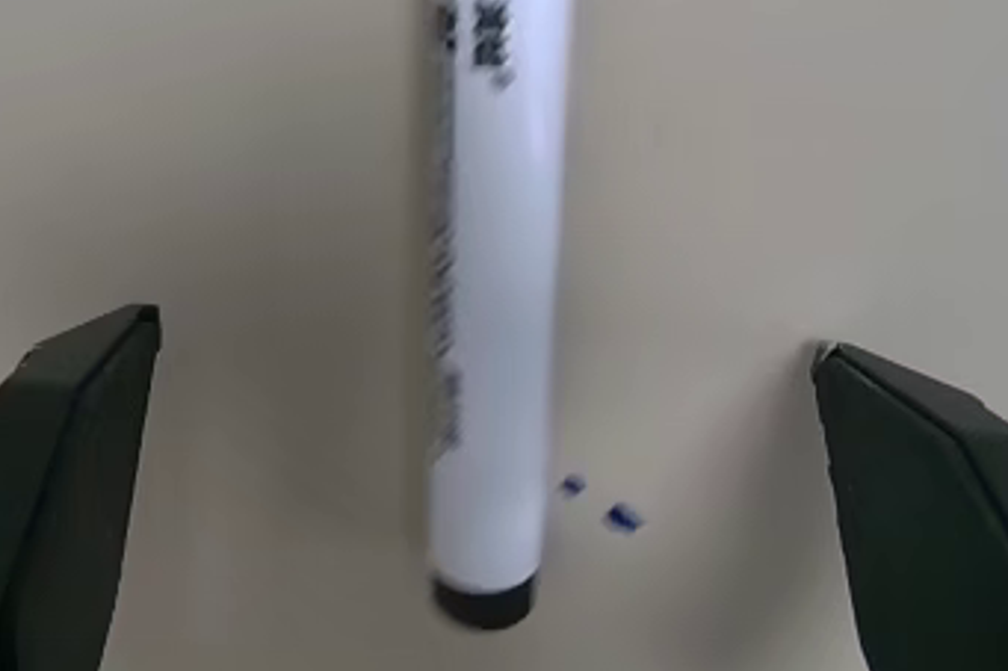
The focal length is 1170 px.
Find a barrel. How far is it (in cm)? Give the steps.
Position in the image: (498, 184)
Opposite edges: (430, 107), (566, 112)
Span in the image = √((566 - 430)² + (112 - 107)²) = 136 px
Physical span ≈ 1.4 cm
Distance = focal length · physical span / span in the image = 1170 · 1.4 / 136 = 12.0 cm
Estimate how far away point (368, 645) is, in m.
0.17
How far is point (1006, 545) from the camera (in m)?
0.09
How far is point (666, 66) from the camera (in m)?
0.12
